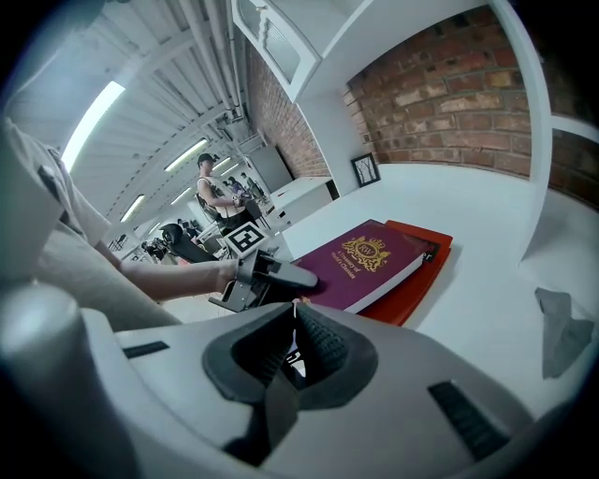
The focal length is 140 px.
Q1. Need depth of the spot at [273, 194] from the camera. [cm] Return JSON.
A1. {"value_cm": 207.5}

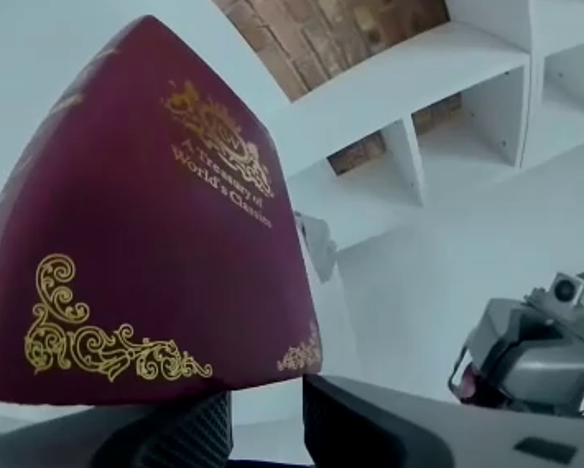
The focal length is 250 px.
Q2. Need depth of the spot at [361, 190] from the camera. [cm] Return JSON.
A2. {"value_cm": 67.6}

